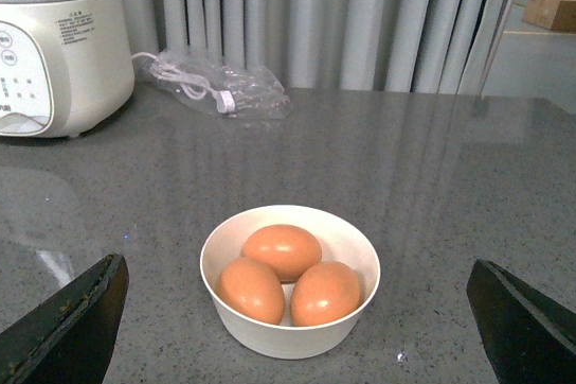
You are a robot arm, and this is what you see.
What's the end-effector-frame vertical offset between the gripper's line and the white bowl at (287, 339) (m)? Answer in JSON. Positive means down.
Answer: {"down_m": 0.139}
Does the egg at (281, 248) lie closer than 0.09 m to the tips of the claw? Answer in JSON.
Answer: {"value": false}
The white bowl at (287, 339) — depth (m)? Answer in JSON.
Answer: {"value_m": 0.249}
